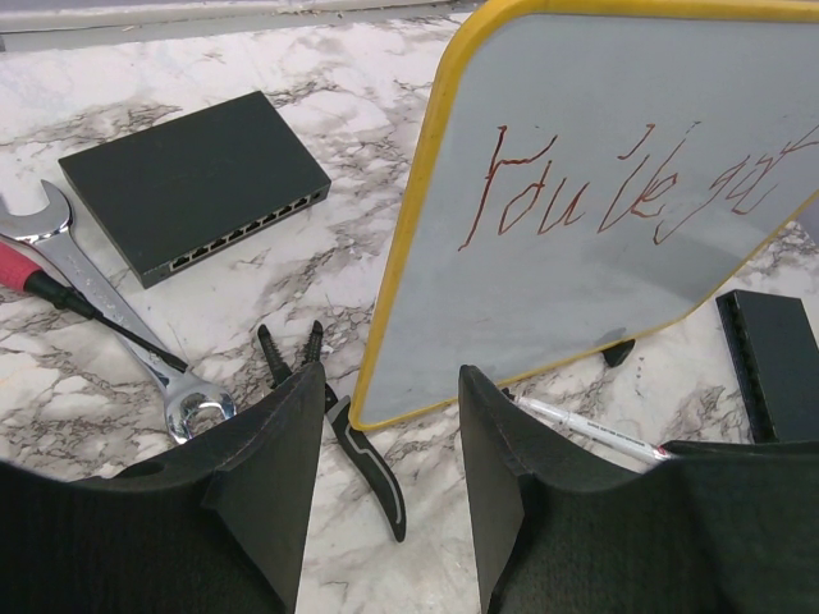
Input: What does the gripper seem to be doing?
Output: Reaching toward items on the surface
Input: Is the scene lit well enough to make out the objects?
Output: Yes, the lighting is bright and even enough to see the objects clearly.
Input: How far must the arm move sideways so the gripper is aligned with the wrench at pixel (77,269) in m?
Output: left 0.215
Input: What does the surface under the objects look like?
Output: White marble pattern with grey-brown veins
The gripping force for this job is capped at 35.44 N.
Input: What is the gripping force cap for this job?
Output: 35.44 N
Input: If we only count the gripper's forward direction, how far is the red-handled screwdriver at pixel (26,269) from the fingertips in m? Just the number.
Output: 0.137
